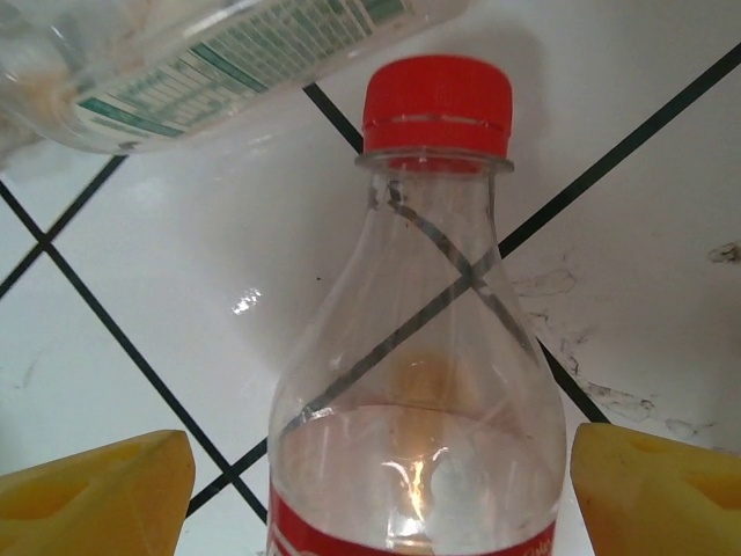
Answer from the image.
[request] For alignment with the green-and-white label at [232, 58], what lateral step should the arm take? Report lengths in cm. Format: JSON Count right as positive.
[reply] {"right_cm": -3.1}
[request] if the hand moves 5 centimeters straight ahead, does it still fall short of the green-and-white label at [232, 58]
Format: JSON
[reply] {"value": false}
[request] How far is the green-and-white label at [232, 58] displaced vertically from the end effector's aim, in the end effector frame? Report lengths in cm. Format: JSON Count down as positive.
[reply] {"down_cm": -7.2}
